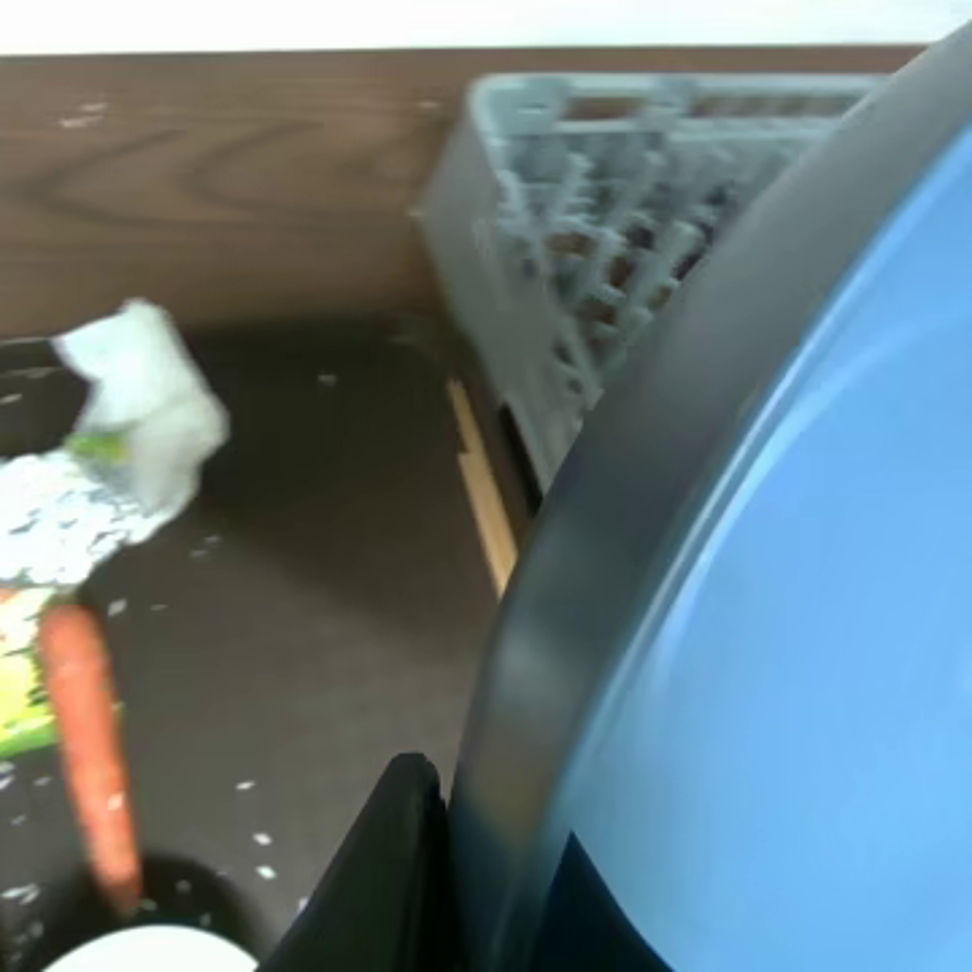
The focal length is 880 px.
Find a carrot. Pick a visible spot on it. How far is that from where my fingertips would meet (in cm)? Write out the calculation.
Where the fingertips would meet: at (451, 798), depth: about 9.5 cm
Carrot: at (71, 643), depth: about 38.6 cm
Ahead = object depth - fingertip depth = 38.6 - 9.5 = 29.1 cm
Right of the fingertips: about -17.1 cm
Down from the fingertips: about 3.5 cm
Straight-line distance = sqrt(ahead^2 + right^2 + down^2) = sqrt(29.1^2 + (-17.1)^2 + 3.5^2) = 33.9 cm
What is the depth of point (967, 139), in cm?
6.0
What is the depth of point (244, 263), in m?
0.525
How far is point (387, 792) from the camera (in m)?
0.081
